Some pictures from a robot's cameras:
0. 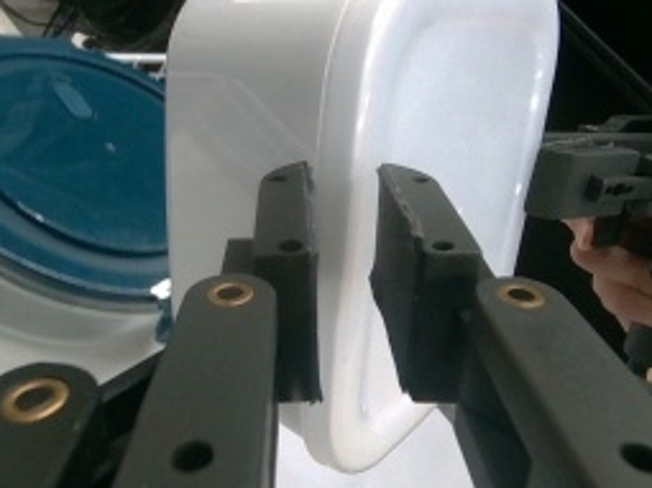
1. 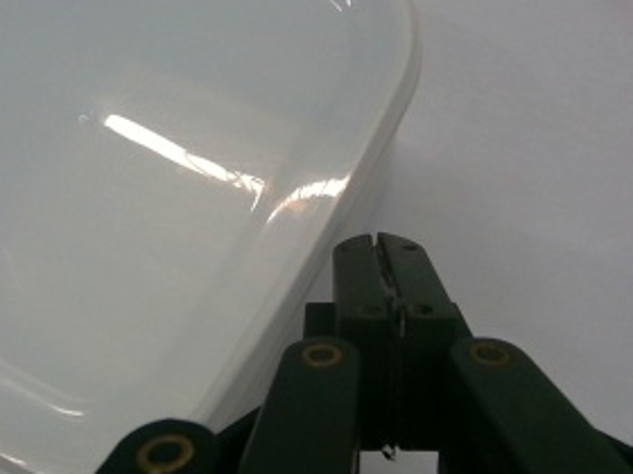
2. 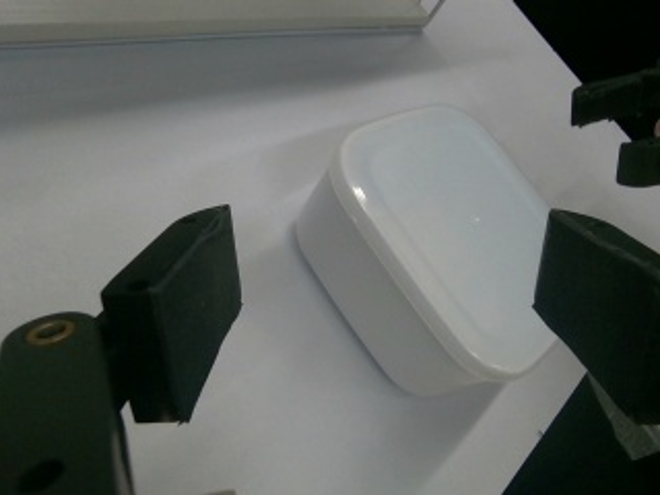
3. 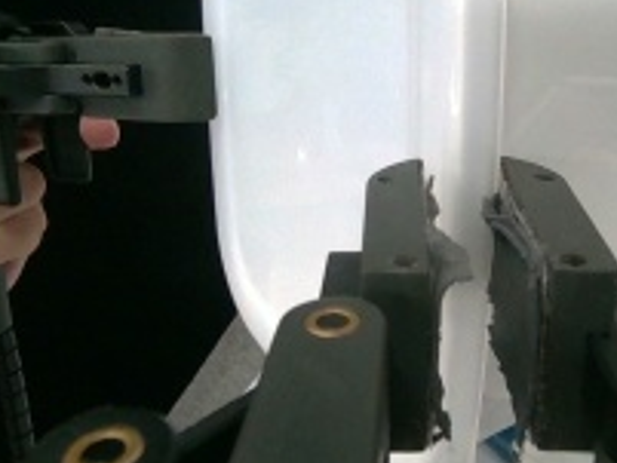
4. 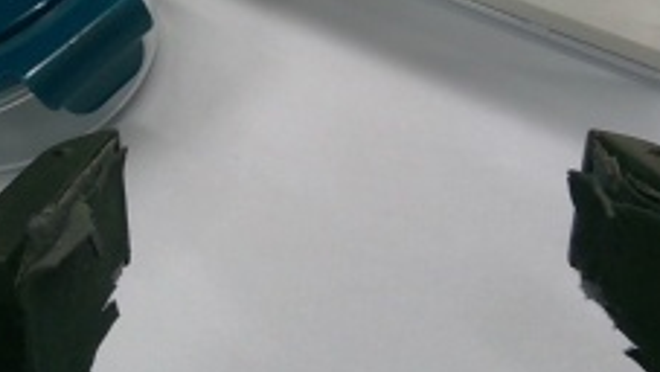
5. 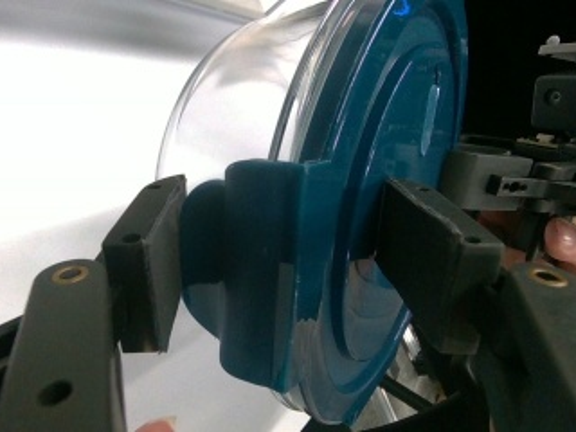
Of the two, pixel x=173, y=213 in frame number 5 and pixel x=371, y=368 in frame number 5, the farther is pixel x=371, y=368 in frame number 5.
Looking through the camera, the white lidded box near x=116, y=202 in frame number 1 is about 17.2 cm away.
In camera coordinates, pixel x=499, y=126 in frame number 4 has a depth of 25.0 cm.
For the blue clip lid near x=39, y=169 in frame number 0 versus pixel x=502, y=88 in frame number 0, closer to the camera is pixel x=502, y=88 in frame number 0.
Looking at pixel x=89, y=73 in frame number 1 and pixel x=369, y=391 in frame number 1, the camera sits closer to pixel x=369, y=391 in frame number 1.
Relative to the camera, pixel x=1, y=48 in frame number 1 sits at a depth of 19.4 cm.
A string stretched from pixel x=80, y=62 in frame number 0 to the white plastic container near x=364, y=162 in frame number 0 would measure 21.5 cm.
